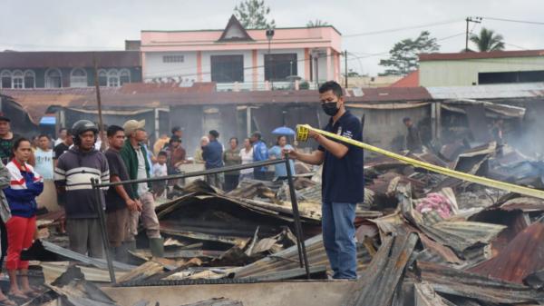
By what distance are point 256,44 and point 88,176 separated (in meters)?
46.4

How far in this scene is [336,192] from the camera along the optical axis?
6.44 metres

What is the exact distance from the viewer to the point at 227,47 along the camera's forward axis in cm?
5406

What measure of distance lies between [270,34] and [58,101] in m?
22.1

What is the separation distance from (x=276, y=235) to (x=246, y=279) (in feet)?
10.5

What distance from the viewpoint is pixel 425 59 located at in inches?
1487

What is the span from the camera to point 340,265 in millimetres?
6512

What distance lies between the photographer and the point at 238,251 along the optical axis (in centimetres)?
819

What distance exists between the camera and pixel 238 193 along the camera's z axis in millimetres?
13047

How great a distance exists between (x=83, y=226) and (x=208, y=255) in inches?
69.7

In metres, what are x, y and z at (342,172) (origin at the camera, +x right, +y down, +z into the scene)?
(0.56, 0.16, 6.45)

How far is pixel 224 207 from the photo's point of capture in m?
10.0

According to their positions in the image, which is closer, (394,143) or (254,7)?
(394,143)

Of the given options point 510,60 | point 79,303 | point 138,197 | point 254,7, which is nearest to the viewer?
point 79,303

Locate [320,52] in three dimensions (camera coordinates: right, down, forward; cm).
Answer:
(326, -677, 5394)

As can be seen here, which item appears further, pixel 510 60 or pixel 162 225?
pixel 510 60

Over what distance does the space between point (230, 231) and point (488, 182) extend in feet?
13.3

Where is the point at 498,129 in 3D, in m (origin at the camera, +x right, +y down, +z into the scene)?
(7.11, -0.74, 25.22)

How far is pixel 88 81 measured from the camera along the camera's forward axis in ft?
177

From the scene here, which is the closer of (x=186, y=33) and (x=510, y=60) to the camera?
(x=510, y=60)

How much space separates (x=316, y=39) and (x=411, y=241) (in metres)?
47.9

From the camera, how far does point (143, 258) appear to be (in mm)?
8555

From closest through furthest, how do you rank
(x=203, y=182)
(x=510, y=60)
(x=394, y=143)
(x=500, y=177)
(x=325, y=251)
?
(x=325, y=251) → (x=203, y=182) → (x=500, y=177) → (x=394, y=143) → (x=510, y=60)
